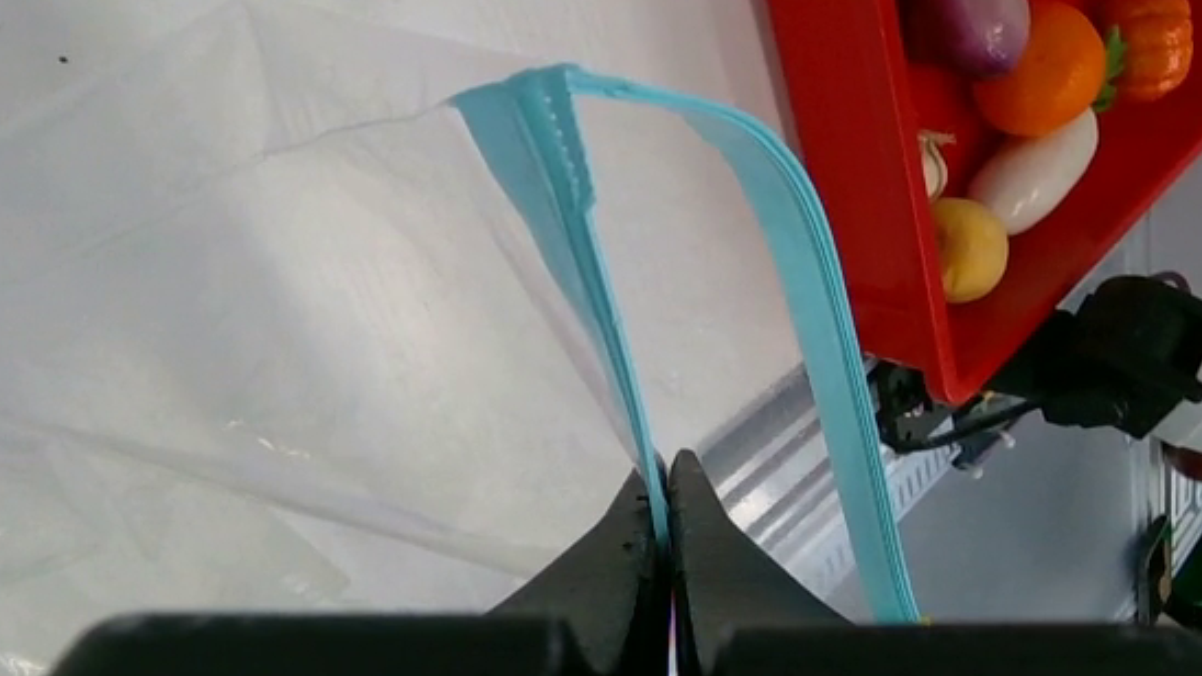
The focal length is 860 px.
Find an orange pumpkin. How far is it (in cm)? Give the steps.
Location: (1152, 12)
Edges: (1123, 44), (1192, 35)
Apparent size = sqrt((1192 - 1123)^2 + (44 - 35)^2) = 70 px
Physical size: about 4.7 cm
Distance = focal length * physical size / apparent size = 860 * 4.7 / 70 = 57.7 cm
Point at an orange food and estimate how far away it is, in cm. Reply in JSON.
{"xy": [1058, 73], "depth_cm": 48.3}
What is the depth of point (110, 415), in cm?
26.5
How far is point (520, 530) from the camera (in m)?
0.38
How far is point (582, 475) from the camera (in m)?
0.40
